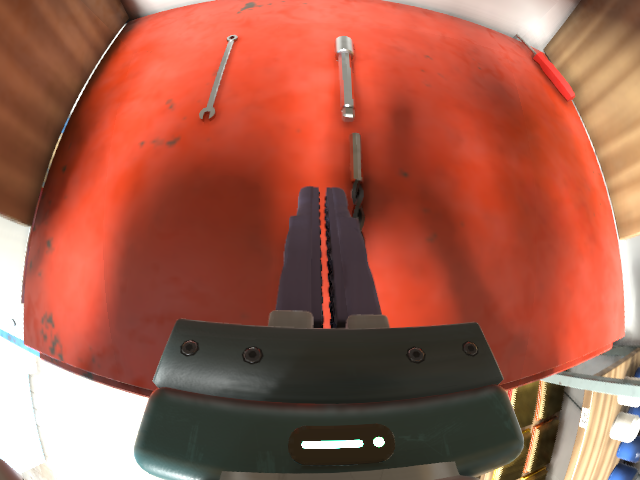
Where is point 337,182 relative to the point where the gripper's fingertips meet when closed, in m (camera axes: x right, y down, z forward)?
(0.014, -0.024, 0.065)

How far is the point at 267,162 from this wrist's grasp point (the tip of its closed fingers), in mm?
93

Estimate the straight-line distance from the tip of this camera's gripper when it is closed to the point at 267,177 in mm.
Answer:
83

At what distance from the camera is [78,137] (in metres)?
0.236

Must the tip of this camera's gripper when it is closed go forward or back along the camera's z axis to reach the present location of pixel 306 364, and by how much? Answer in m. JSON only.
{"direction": "back", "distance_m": 0.112}

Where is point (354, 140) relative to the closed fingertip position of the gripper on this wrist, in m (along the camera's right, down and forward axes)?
(0.029, -0.063, 0.064)

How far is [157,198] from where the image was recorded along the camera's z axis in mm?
221

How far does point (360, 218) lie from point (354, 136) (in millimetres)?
76

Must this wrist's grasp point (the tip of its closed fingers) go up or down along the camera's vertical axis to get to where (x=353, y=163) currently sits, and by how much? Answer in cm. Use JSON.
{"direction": "up", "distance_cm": 4.0}

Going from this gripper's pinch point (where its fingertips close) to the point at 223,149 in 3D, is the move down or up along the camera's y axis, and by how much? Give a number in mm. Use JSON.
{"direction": "up", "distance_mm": 59}

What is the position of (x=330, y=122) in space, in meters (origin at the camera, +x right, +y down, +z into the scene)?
(0.010, -0.112, 0.246)

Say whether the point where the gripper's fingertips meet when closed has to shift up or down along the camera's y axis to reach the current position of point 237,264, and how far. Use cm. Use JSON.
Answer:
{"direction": "down", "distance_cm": 4.4}

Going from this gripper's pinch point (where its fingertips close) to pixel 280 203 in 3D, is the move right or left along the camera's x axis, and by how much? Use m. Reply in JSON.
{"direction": "left", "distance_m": 0.034}

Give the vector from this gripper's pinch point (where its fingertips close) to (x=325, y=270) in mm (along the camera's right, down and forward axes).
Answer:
(3, 48, 47)

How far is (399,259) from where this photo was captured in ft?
0.715

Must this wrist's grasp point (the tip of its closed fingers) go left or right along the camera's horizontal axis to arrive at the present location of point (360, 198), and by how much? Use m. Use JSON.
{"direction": "right", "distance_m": 0.031}

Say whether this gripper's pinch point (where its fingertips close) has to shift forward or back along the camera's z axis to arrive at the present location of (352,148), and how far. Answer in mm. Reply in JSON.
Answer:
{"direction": "forward", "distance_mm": 63}

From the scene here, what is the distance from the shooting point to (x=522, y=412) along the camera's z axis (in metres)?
0.632
